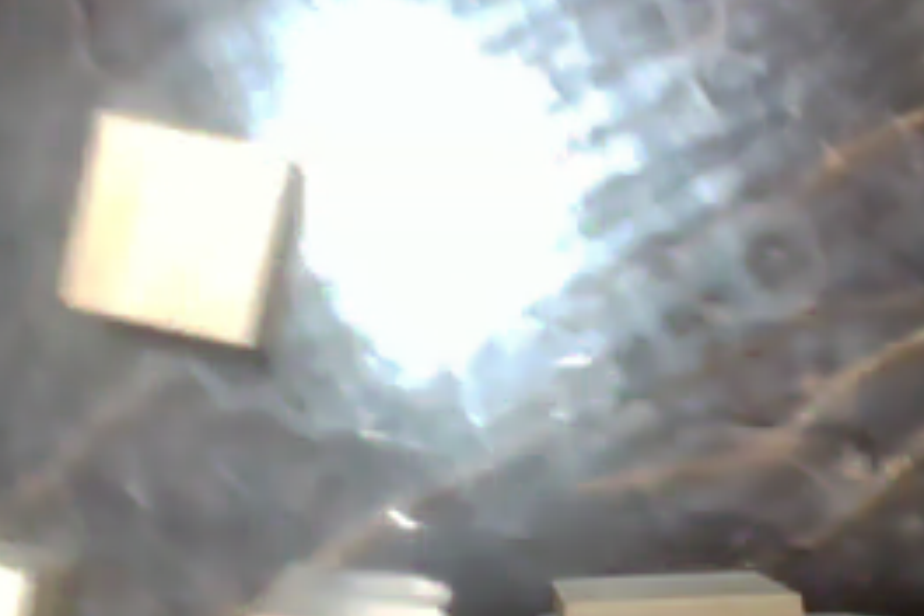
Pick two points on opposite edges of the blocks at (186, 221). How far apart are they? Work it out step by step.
True size ≈ 3.2 cm
Opposite edges: (161, 338), (206, 133)
Apparent size = √((206 − 161)² + (338 − 133)²) = 210 px
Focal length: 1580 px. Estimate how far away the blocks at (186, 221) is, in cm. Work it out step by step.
Distance = focal length × true size / apparent size = 1580 × 3.2 / 210 = 24.1 cm
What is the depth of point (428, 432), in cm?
26.5
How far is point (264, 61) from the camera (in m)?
0.269
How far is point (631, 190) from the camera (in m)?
0.266
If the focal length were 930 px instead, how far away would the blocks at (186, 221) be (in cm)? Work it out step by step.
Distance = focal length × true size / apparent size = 930 × 3.2 / 210 = 14.2 cm
